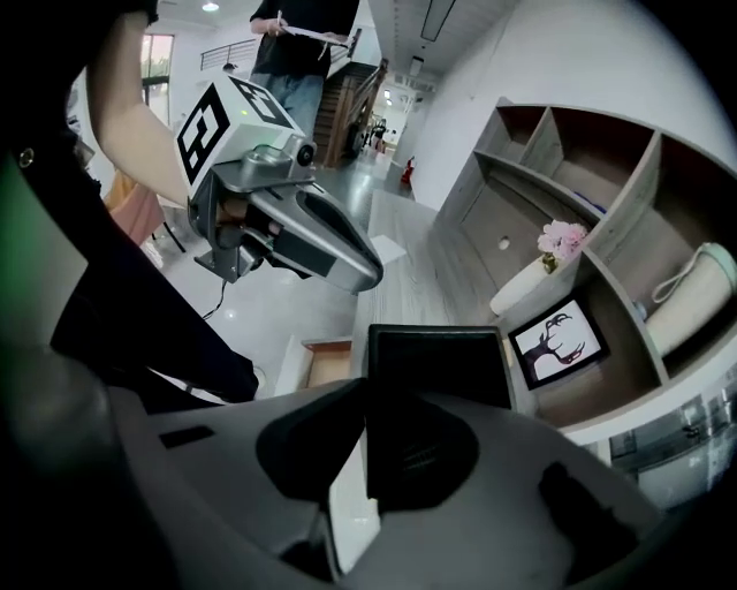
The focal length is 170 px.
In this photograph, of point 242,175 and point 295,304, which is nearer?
point 242,175

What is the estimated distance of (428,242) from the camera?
549mm

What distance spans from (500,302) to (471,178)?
0.571m

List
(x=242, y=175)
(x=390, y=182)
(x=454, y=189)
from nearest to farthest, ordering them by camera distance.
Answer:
(x=242, y=175) < (x=454, y=189) < (x=390, y=182)

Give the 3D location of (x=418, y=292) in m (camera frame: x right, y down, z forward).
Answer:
(0.101, -0.006, 0.382)

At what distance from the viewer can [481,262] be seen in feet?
1.967

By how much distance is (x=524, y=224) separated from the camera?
43.2cm

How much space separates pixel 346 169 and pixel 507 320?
9.990 feet

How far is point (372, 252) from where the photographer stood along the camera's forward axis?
135mm

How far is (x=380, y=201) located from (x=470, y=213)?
1.420 ft

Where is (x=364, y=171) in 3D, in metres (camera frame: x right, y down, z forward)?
(-0.153, -2.144, 2.647)

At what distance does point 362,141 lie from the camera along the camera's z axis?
298.9 cm

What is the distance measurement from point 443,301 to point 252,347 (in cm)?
99.8

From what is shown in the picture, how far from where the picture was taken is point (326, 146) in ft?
6.821

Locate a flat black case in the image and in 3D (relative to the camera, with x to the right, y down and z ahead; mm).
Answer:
[438,367], at (49, 55, 121)

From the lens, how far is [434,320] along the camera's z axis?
0.343 metres

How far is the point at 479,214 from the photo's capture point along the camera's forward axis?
0.654 meters

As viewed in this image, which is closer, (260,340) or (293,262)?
(293,262)
